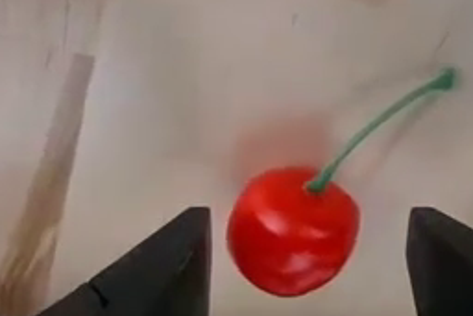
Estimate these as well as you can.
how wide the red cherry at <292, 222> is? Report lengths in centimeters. Approx. 2.4 cm
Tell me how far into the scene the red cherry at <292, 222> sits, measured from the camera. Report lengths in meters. Approx. 0.112 m
